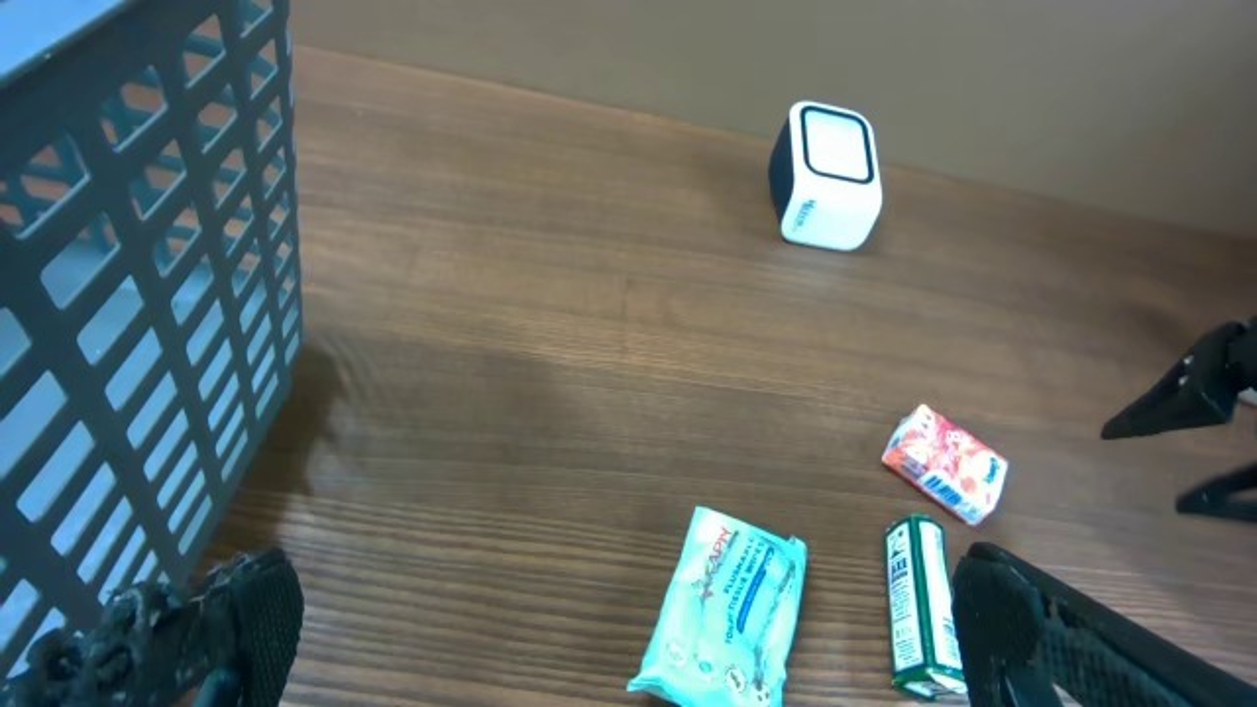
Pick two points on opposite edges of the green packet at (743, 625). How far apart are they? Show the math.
Real span: about 7.2 cm
Endpoints: (664, 598), (790, 641)
Span in the image = sqrt((790 - 664)^2 + (641 - 598)^2) = 133 px
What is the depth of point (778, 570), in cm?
35.2
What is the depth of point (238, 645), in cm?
7.9
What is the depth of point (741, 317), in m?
0.525
